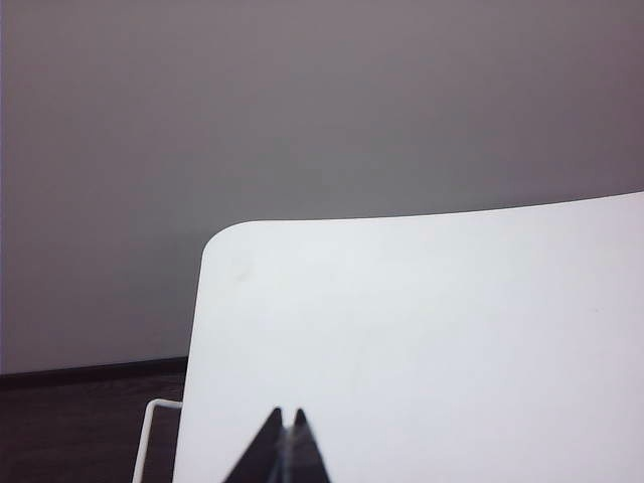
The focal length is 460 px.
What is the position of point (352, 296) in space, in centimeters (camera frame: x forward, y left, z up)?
(38.8, -1.9, -4.6)

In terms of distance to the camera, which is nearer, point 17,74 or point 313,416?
point 313,416

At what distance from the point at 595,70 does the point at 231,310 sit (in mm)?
709

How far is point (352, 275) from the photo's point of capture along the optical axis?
40.8 cm

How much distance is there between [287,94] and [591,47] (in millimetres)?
480

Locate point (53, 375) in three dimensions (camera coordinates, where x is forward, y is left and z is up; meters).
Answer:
(1.146, 0.691, -0.333)

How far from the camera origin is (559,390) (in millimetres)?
310

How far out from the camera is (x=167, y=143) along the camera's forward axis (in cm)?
75.6

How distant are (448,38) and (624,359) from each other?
530mm

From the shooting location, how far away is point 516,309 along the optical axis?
36.8cm

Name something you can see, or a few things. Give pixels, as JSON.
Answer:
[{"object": "white frame bar", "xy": [144, 438]}]

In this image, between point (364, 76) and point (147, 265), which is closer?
point (364, 76)

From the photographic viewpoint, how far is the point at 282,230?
0.464 meters

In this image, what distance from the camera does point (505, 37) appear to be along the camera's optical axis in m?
0.693

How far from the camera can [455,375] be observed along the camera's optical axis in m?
0.322

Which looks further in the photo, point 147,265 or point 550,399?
point 147,265

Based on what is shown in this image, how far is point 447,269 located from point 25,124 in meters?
0.687

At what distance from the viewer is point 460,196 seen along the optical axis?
0.887m
